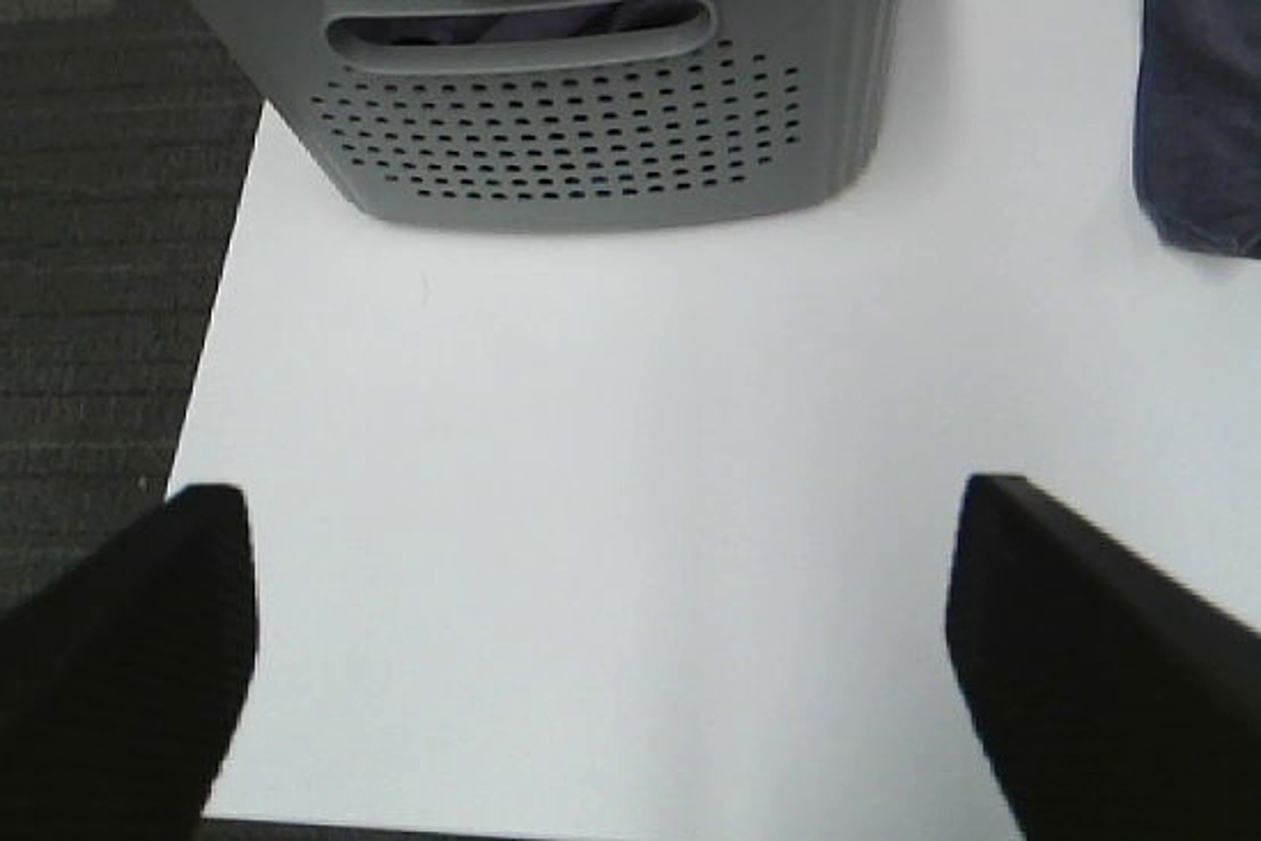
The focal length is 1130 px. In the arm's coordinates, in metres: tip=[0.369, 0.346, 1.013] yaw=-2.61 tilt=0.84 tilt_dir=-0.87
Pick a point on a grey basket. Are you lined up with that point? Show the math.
Grey basket: at (733, 111)
Where the gripper would land if lowered straight down: (734, 747)
Gap right in the image ≈ 0.013 m
Gap up in the image ≈ 0.193 m
Image right, in the arm's axes = (cos(yaw), sin(yaw)) = (cos(-2.61), sin(-2.61)) = (-0.862, -0.507)
Image up, in the arm's axes = (-sin(yaw), cos(yaw)) = (0.507, -0.862)
Move = gap right * image right + gap up * image up = 0.013 * (-0.862, -0.507) + 0.193 * (0.507, -0.862) = (0.087, -0.173) m
Target = tip + move = (0.369, 0.346) + (0.087, -0.173) = (0.456, 0.173) m
Distance to move = sqrt(0.087^2 + (-0.173)^2) = 0.194 m
Lined up (within 0.02 m)? 0.194 >= 0.02, so no
